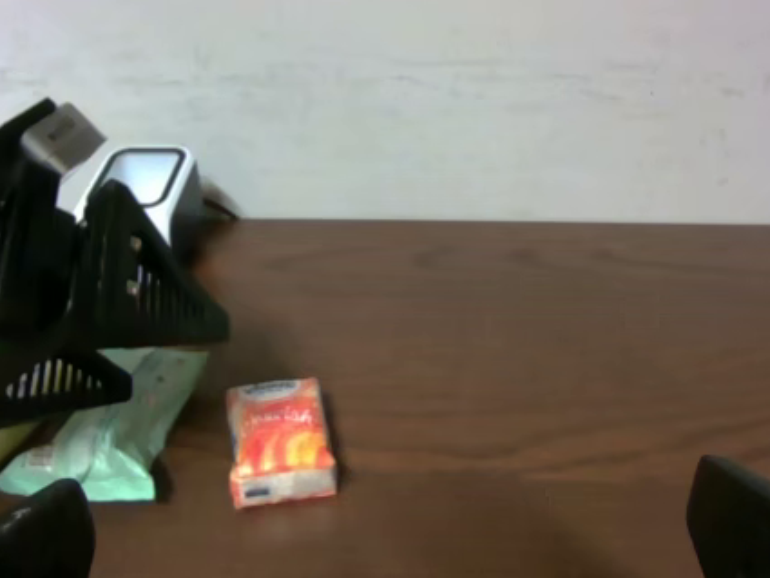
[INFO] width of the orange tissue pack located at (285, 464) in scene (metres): 0.048
